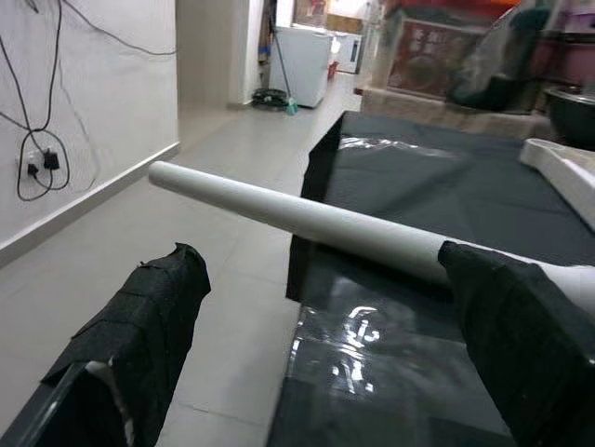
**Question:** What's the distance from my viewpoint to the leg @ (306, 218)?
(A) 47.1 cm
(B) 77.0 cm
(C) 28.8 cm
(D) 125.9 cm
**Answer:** (C) 28.8 cm

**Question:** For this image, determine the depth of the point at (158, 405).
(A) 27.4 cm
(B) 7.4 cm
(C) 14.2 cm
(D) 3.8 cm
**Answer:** (B) 7.4 cm

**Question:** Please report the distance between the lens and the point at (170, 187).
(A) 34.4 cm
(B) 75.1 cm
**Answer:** (A) 34.4 cm

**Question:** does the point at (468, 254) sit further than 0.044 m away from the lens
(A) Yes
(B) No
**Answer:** (A) Yes

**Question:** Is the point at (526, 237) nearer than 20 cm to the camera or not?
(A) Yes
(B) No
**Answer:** (B) No

